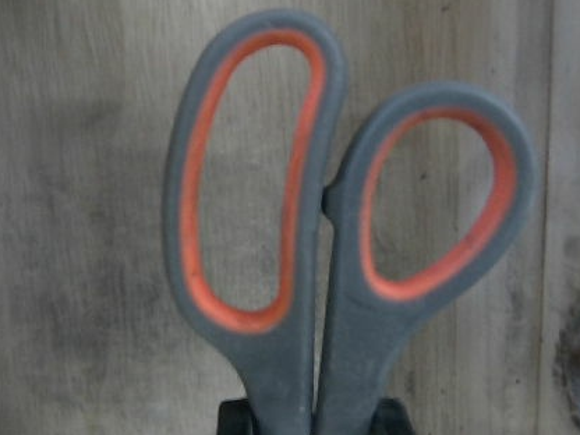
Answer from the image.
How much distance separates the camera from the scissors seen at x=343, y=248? 13.4 cm
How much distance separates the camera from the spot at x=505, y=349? 19.0 cm
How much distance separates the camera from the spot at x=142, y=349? 20.9 cm
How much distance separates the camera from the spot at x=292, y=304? 13.6 cm
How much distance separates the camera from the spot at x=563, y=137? 16.1 cm
